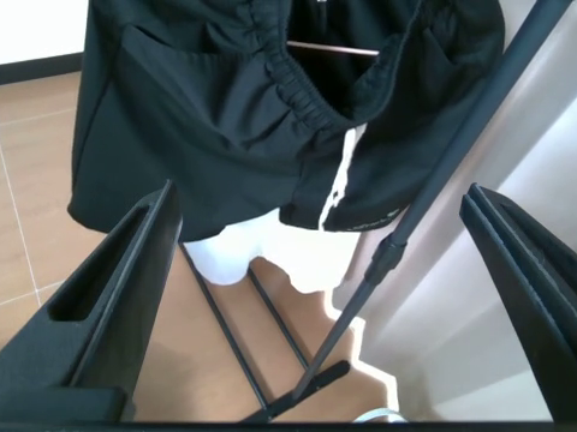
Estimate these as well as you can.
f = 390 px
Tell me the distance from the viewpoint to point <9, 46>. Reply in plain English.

I'd estimate 1.54 m.

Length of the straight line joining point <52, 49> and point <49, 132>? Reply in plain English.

Looks like 0.41 m.

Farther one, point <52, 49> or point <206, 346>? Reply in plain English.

Farther: point <52, 49>

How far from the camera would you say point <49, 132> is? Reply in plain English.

Point <49, 132> sits about 1.50 m away.

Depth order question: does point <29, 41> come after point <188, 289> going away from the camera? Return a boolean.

true

